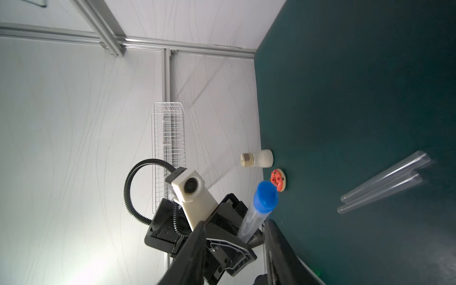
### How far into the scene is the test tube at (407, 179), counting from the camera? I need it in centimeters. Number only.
21.7

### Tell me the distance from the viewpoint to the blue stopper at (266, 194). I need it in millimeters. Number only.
91

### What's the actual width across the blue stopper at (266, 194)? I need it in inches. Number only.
0.5

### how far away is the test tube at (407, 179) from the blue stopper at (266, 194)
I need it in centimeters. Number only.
25.3

